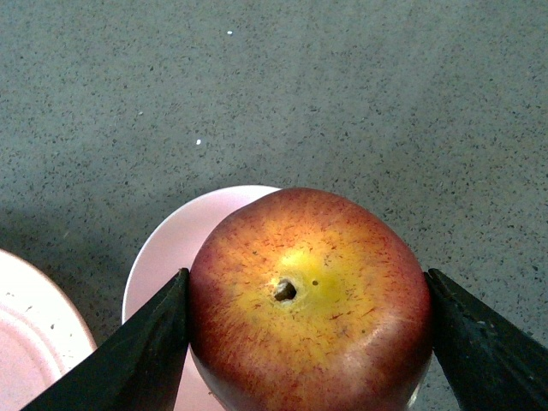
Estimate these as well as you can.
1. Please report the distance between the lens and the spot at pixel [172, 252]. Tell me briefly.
Depth: 16.9cm.
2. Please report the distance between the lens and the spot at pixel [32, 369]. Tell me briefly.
Depth: 17.2cm.
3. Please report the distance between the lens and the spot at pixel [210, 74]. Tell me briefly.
Depth: 26.8cm.
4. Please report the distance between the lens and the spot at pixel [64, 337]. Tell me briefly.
Depth: 17.3cm.
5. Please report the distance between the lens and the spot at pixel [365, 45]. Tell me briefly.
Depth: 29.3cm.
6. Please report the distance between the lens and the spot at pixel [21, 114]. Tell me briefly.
Depth: 24.1cm.
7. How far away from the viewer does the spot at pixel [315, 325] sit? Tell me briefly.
The spot at pixel [315, 325] sits about 7.9cm away.
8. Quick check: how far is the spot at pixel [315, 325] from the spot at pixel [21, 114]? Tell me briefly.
Around 26.7cm, point to point.
